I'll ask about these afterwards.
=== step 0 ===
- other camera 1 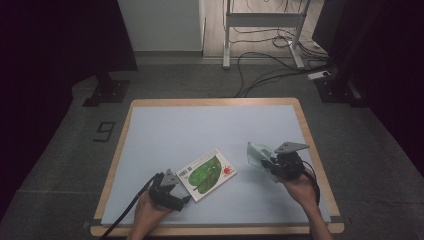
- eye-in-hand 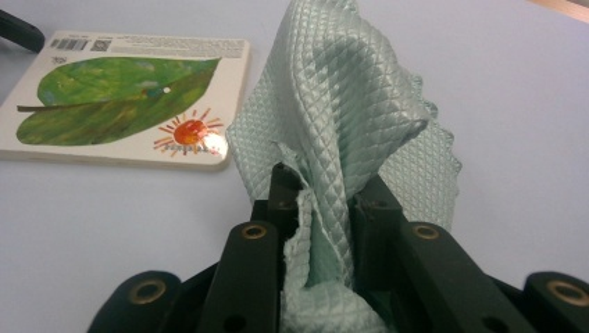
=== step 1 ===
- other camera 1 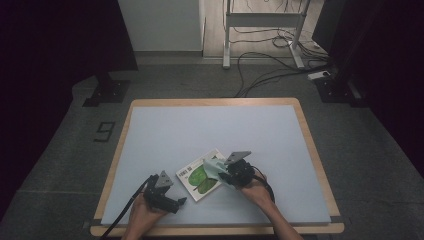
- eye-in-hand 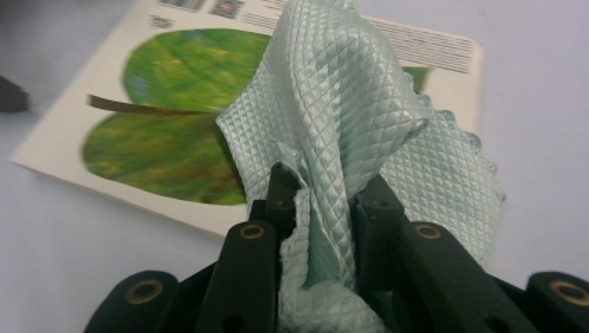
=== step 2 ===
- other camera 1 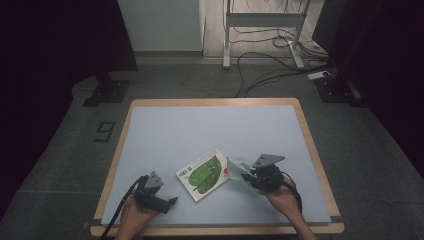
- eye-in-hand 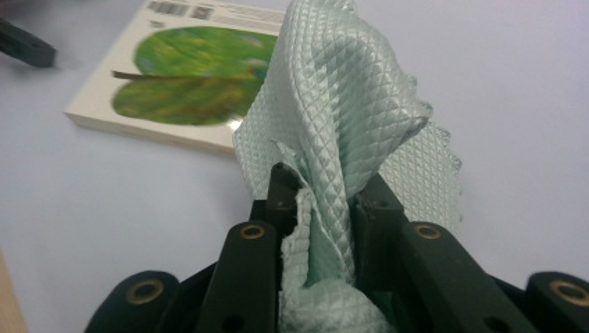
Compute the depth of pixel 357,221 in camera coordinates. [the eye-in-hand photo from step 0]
About 7.8 cm
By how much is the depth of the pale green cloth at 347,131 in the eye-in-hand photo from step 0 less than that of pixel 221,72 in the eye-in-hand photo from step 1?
5.1 cm
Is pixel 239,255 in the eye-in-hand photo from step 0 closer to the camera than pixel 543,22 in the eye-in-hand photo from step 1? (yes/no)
Yes
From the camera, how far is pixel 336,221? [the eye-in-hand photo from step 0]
About 8.1 cm
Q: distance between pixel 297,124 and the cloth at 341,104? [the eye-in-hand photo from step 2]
About 1.4 cm
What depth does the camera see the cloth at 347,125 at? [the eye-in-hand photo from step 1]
About 8.7 cm
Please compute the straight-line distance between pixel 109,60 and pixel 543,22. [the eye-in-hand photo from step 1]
About 23.2 cm
